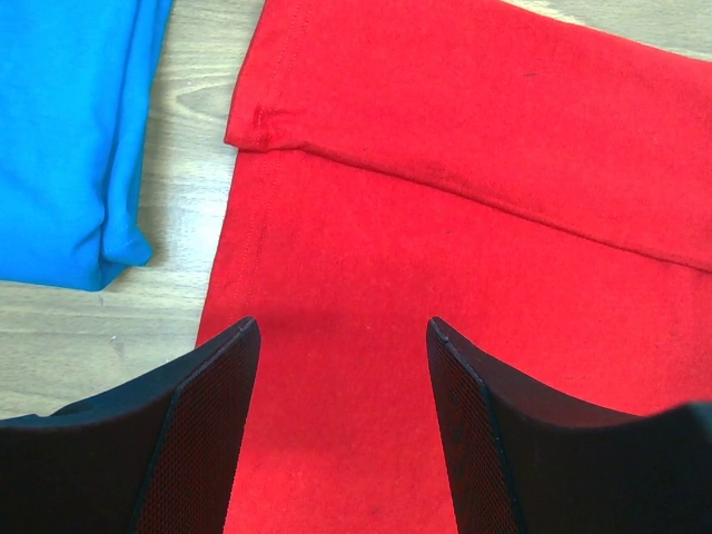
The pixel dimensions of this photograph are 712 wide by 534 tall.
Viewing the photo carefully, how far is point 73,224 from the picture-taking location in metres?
0.189

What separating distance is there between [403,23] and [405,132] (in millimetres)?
60

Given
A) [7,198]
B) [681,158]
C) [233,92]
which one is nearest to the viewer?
[7,198]

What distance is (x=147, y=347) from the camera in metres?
0.225

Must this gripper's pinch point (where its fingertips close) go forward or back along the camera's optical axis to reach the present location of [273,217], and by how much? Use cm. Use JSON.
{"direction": "forward", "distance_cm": 7.9}

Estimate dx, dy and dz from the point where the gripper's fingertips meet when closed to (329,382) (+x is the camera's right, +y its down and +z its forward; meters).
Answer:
(-0.009, 0.040, 0.083)

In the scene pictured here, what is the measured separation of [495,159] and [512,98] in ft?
0.115

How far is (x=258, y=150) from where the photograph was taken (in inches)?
8.81

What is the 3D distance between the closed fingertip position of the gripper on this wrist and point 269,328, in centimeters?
9.1

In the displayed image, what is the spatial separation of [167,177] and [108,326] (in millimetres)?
83

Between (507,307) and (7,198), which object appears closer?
(7,198)

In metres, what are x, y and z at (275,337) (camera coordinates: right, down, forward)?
(-0.044, 0.034, 0.230)

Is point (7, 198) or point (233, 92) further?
point (233, 92)

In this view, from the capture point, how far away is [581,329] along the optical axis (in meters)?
0.243

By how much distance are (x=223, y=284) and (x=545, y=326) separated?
0.581 ft

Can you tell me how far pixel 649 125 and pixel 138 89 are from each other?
0.269 metres

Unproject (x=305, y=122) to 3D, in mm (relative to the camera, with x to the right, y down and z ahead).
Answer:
(-27, -77, 223)

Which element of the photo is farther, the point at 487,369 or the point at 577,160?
the point at 577,160

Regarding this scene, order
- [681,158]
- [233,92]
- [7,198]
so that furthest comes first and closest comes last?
[681,158] → [233,92] → [7,198]

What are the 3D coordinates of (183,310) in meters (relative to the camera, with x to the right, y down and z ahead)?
(-0.092, 0.020, 0.226)

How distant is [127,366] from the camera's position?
224 millimetres

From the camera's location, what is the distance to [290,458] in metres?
0.232

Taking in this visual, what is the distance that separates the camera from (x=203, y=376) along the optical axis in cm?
9.6

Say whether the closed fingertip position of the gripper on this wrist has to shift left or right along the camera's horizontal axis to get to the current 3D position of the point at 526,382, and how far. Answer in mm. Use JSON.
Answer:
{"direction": "right", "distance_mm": 41}

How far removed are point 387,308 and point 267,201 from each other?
85mm

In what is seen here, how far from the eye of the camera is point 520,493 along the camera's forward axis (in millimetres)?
64

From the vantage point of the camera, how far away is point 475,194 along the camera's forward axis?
0.231 meters
